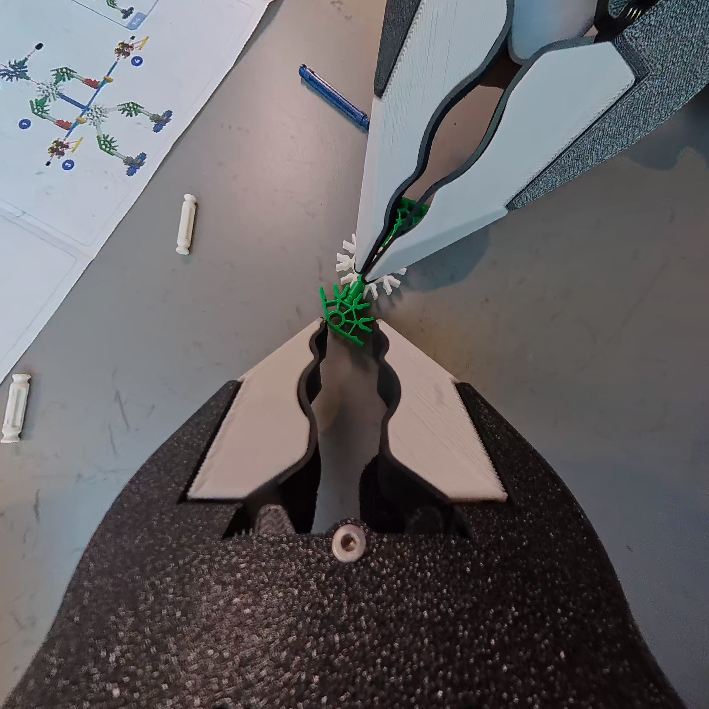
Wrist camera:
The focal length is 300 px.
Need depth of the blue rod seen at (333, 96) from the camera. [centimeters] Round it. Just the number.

17

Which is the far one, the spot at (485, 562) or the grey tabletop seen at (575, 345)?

grey tabletop seen at (575, 345)

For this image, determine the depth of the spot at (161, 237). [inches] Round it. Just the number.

7

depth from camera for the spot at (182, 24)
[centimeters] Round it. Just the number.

19

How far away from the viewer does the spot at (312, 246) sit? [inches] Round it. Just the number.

7

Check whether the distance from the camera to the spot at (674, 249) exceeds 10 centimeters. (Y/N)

Y.

